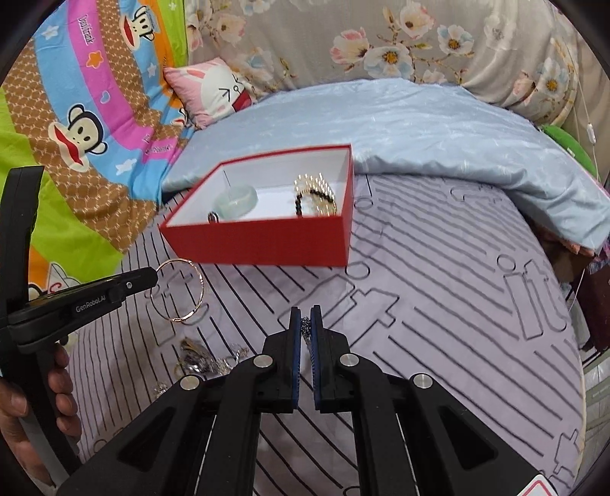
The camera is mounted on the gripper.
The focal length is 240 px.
Q: For this photo, is the spot at (277, 406) or the spot at (238, 118) closer to the camera? Tell me briefly.
A: The spot at (277, 406) is closer.
Q: What's the depth to the spot at (275, 82) in m? Tell me briefly.
A: 0.909 m, roughly.
Q: How much distance separates the camera from the spot at (351, 132) in m? Tell me briefly.
A: Looks like 0.433 m.
